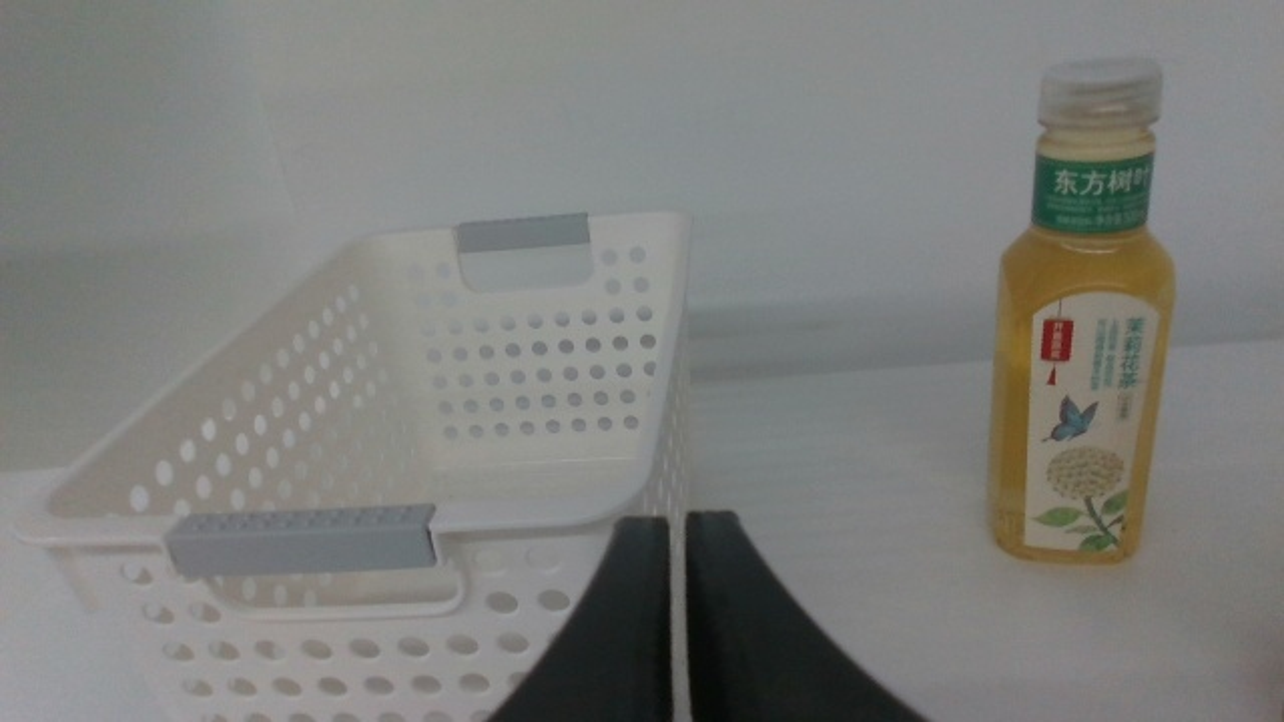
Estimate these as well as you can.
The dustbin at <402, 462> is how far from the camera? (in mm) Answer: 496 millimeters
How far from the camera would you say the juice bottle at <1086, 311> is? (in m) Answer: 0.339 meters
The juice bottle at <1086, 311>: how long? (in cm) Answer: 20.1 centimeters
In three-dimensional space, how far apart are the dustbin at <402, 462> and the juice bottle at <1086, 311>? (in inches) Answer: 13.5 inches
